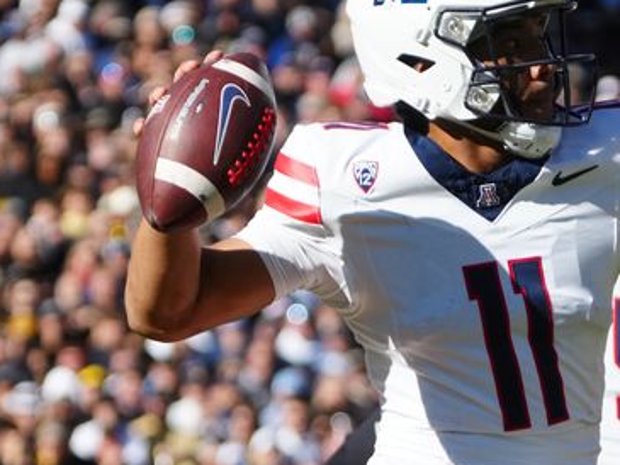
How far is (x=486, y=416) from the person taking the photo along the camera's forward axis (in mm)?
9194

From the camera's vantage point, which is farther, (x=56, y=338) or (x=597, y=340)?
(x=56, y=338)

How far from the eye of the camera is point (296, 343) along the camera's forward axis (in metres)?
24.6

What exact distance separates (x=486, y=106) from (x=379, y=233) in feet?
1.04

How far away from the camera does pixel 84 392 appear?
23.1m

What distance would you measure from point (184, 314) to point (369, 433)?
8.94 feet

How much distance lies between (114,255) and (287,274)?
15737 millimetres

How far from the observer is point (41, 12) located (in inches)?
1174

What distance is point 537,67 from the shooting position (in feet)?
30.5

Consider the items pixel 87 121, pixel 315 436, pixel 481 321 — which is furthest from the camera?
pixel 87 121

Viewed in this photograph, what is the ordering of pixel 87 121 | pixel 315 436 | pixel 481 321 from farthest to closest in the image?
pixel 87 121 → pixel 315 436 → pixel 481 321

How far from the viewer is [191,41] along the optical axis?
30.0m

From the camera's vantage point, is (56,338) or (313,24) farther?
(313,24)

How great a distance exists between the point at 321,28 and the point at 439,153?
2198 centimetres

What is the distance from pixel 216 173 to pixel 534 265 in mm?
913

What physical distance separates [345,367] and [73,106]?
14.2 ft

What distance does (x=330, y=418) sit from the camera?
76.2 feet

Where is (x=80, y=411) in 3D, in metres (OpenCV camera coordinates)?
(-1.07, 0.84, 22.96)

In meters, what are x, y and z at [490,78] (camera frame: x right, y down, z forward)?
(0.34, -0.29, 9.20)

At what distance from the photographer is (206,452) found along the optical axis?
890 inches

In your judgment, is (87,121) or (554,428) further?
(87,121)

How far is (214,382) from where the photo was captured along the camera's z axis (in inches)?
938

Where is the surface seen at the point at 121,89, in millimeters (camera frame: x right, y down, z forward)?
(-1090, -830, 28339)
